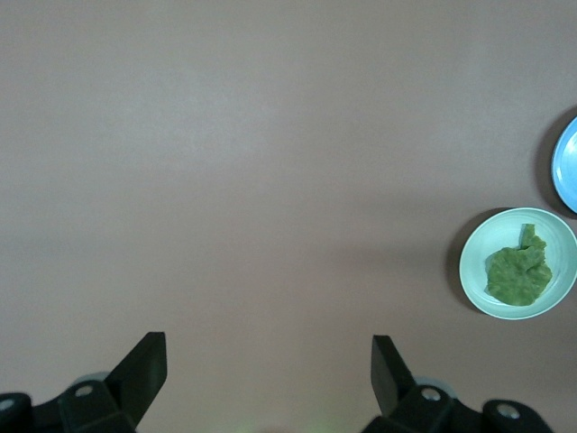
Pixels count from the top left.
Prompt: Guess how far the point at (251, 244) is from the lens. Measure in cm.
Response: 62.9 centimetres

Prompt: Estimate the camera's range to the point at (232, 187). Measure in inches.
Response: 24.1 inches

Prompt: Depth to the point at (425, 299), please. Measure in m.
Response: 0.633 metres

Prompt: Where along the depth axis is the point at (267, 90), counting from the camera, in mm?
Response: 581 millimetres

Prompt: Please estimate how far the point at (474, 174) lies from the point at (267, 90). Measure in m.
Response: 0.378 metres

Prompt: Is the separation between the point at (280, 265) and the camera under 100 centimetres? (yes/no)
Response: yes

